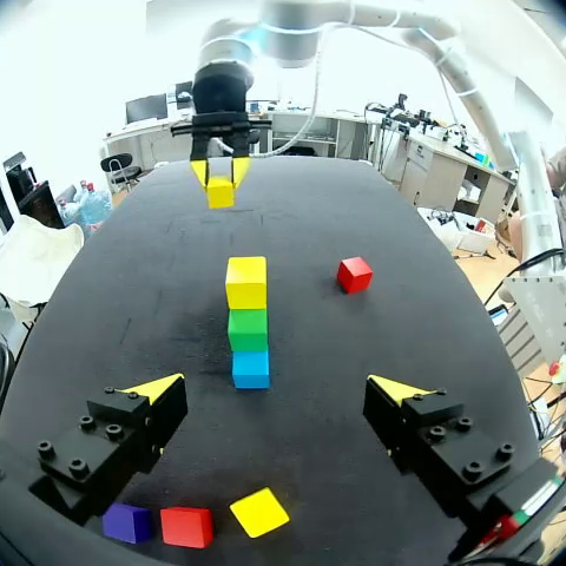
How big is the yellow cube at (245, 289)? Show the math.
True size ≈ 4.2 cm
Opposite edges: (245, 257), (245, 308)
Apparent size = 308 - 257 = 51 px
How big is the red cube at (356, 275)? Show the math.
True size ≈ 4.3 cm
Opposite edges: (337, 275), (372, 275)
Apparent size = 372 - 337 = 35 px
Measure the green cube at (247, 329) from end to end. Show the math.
True size ≈ 3.4 cm
Opposite edges: (247, 310), (247, 350)
Apparent size = 350 - 310 = 40 px
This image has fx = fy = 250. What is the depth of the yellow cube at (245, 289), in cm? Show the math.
Distance from the camera = focal length · true size / apparent size = 250 · 4.2 / 51 = 20.6 cm
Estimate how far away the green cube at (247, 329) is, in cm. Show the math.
Distance from the camera = focal length · true size / apparent size = 250 · 3.4 / 40 = 21.2 cm
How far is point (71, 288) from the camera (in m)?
0.29
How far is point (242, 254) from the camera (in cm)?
34.9
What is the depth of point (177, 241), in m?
0.37
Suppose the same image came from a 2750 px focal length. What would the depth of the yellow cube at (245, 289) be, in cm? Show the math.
Distance from the camera = focal length · true size / apparent size = 2750 · 4.2 / 51 = 226.5 cm
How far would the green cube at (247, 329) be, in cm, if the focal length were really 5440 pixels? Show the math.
Distance from the camera = focal length · true size / apparent size = 5440 · 3.4 / 40 = 462.4 cm
